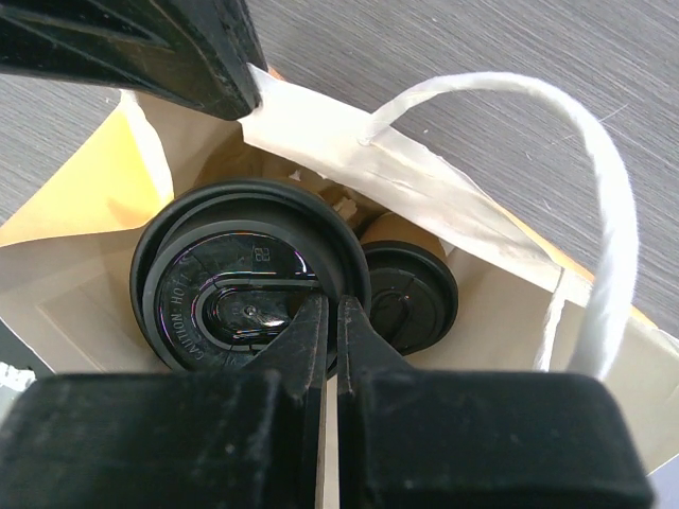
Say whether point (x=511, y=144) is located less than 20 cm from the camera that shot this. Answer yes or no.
No
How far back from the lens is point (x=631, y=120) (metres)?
I'd estimate 0.367 m.
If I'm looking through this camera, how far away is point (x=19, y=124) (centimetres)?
36.4 cm.
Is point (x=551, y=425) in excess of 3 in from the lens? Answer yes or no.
No
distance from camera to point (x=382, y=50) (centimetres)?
I'd say 35.4 cm.
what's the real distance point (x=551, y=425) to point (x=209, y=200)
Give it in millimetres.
Close to 130 mm.
